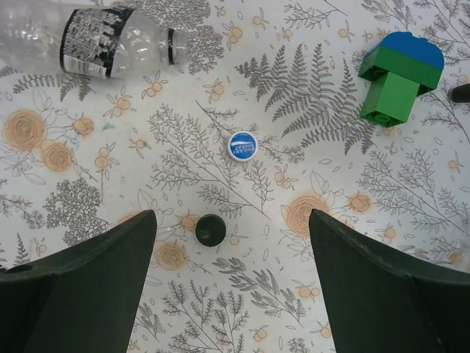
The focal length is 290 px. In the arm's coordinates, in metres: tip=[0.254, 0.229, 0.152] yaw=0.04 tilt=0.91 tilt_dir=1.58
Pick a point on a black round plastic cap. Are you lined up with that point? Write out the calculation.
Black round plastic cap: pixel (211, 229)
Where the gripper would land if it went straight down: (229, 204)
Offset right in the picture ≈ -0.017 m
Offset up in the picture ≈ -0.023 m
Picture right, in the arm's axes = (cos(yaw), sin(yaw)) = (cos(0.04), sin(0.04)) = (0.999, 0.040)
Picture up, in the arm's axes = (-sin(yaw), cos(yaw)) = (-0.040, 0.999)
Move = offset right · picture right + offset up · picture up = -0.017 · (0.999, 0.040) + (-0.023) · (-0.040, 0.999) = (-0.016, -0.024) m
Goal = tip + move = (0.254, 0.229) + (-0.016, -0.024) = (0.238, 0.205) m
Distance to move = √((-0.016)² + (-0.024)²) = 0.029 m
Lined up (within 0.02 m)? 0.029 ≥ 0.02, so no
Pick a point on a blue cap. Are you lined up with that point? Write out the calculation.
Blue cap: pixel (242, 143)
Where the gripper would land if it went straight down: (229, 204)
Offset right in the picture ≈ 0.012 m
Offset up in the picture ≈ 0.058 m
Picture right, in the arm's axes = (cos(yaw), sin(yaw)) = (cos(0.04), sin(0.04)) = (0.999, 0.040)
Picture up, in the arm's axes = (-sin(yaw), cos(yaw)) = (-0.040, 0.999)
Move = offset right · picture right + offset up · picture up = 0.012 · (0.999, 0.040) + 0.058 · (-0.040, 0.999) = (0.010, 0.058) m
Goal = tip + move = (0.254, 0.229) + (0.010, 0.058) = (0.264, 0.287) m
Distance to move = √(0.010² + 0.058²) = 0.059 m
Lined up (within 0.02 m)? 0.059 ≥ 0.02, so no
